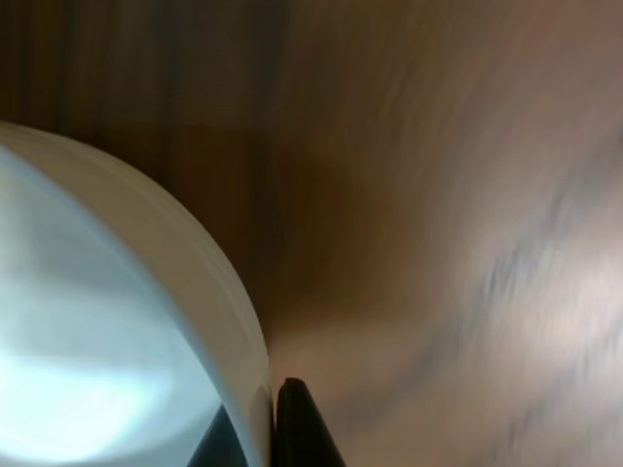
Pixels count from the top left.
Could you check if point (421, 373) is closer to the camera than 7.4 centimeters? nope
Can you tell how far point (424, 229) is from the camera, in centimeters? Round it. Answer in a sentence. Point (424, 229) is at a depth of 10 centimeters.
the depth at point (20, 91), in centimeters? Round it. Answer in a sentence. The camera sees point (20, 91) at a depth of 10 centimeters.
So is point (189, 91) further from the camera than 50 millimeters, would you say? yep
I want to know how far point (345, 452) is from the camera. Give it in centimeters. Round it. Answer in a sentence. The z-distance from the camera to point (345, 452) is 12 centimeters.
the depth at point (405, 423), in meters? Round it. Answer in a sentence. The camera sees point (405, 423) at a depth of 0.12 meters.
